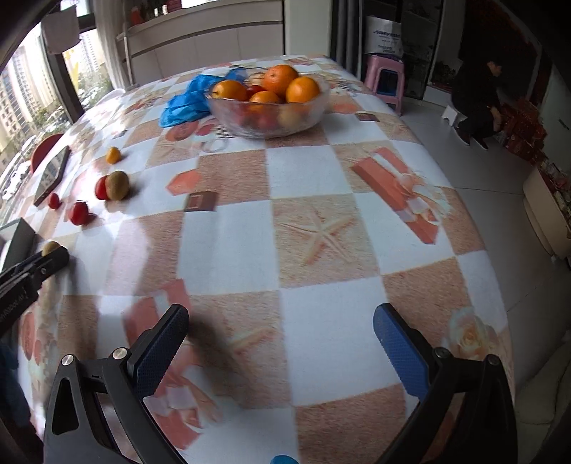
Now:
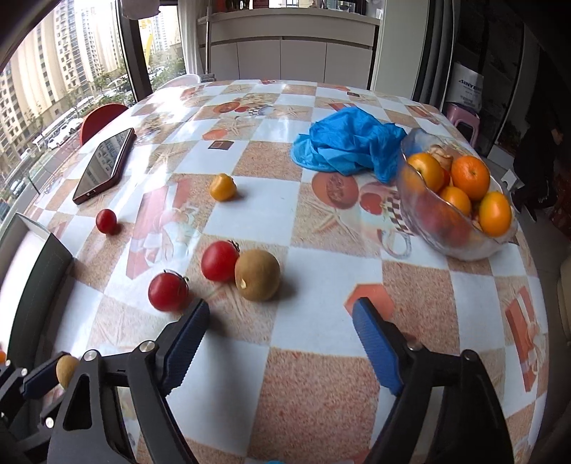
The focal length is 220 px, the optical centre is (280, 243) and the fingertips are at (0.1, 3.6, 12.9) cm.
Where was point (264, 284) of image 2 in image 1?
[116, 188]
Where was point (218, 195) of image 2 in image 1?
[110, 160]
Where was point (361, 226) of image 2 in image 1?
[191, 144]
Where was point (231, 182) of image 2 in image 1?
[116, 150]
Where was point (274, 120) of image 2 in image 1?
[158, 106]
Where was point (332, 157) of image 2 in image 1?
[178, 113]
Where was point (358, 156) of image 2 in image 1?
[196, 105]
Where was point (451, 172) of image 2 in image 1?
[266, 84]
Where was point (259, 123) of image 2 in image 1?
[148, 112]
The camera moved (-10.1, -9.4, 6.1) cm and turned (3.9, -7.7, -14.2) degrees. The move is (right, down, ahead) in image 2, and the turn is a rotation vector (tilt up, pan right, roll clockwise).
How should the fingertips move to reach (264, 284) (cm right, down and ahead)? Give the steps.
Same point in image 1: (116, 188)
Lens distortion: too large to triangulate
Depth by eye ≈ 11.2 cm
Right of the camera = (x − centre x) × depth / focal length = (264 − 280) × 11.2 / 220 = -0.8 cm
Down from the camera = (y − centre y) × depth / focal length = (284 − 243) × 11.2 / 220 = 2.1 cm
From the fingertips = (right, down, depth) − fingertips = (-0.8, 2.1, 11.2) − (0.1, 3.6, 12.9) = (-0.9, -1.5, -1.7) cm
Between the fingers? no
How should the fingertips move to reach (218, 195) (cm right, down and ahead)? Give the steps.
Same point in image 1: (110, 160)
Lens distortion: too large to triangulate
Depth by eye ≈ 16.4 cm
Right of the camera ≈ -4.8 cm
Down from the camera ≈ -3.8 cm
From the fingertips = (right, down, depth) − fingertips = (-4.8, -3.8, 16.4) − (0.1, 3.6, 12.9) = (-4.9, -7.4, 3.5) cm
Between the fingers? no
